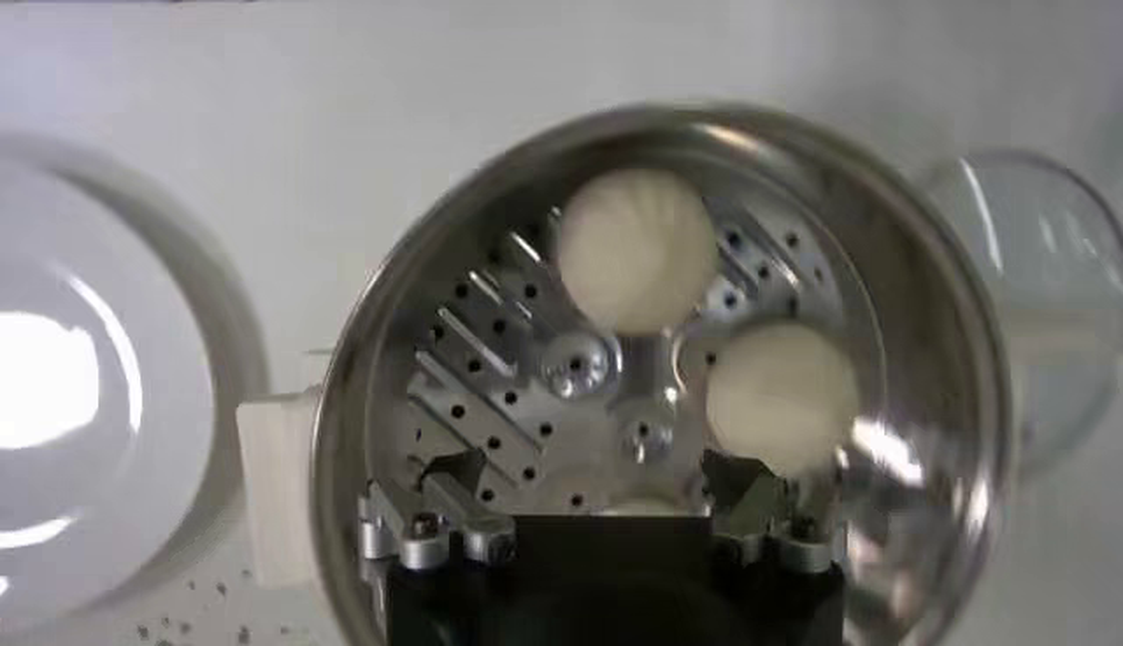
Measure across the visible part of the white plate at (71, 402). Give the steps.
Actual size ≈ 26.9 cm
Edge pixels: (107, 209), (107, 590)
Apparent size = 590 − 209 = 381 px
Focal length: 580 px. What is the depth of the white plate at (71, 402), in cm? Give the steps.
Depth = focal length × actual size / apparent size = 580 × 26.9 / 381 = 41.0 cm
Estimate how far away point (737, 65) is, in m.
0.43
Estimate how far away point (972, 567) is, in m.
0.26
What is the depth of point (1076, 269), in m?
0.50
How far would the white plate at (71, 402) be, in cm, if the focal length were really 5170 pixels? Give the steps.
Depth = focal length × actual size / apparent size = 5170 × 26.9 / 381 = 365.0 cm
